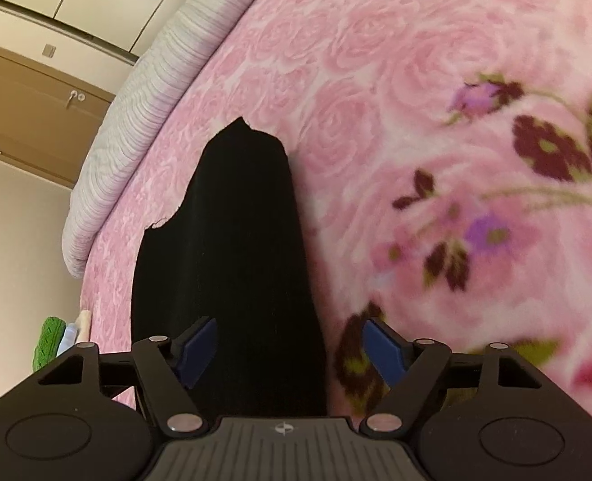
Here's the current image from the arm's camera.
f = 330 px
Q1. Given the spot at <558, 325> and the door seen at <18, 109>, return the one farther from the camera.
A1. The farther one is the door seen at <18, 109>.

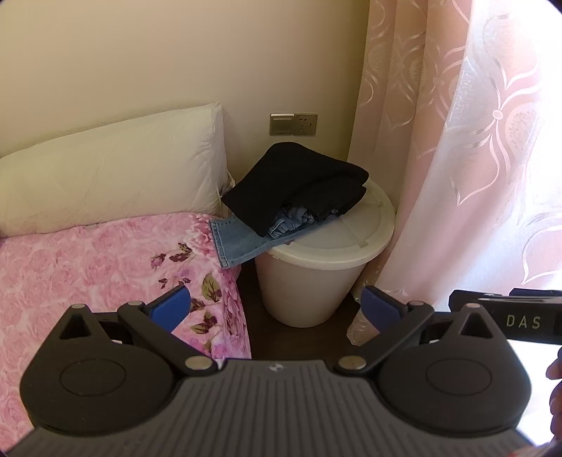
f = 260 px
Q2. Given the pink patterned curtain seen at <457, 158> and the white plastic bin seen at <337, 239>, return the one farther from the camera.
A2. The farther one is the white plastic bin.

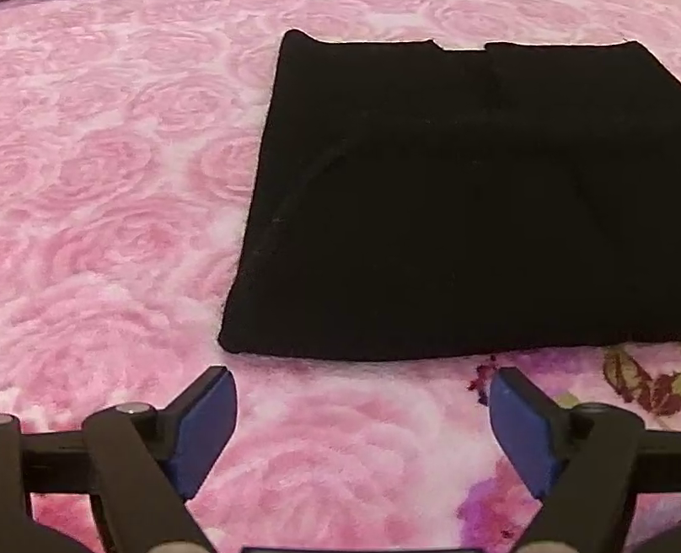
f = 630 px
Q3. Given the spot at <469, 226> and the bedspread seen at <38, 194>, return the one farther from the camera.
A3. The farther one is the bedspread seen at <38, 194>.

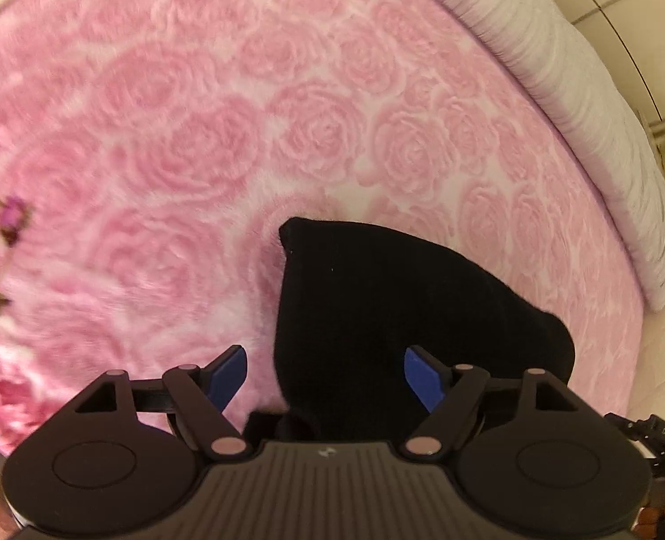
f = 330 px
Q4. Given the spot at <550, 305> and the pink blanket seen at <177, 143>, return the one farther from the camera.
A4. The farther one is the spot at <550, 305>.

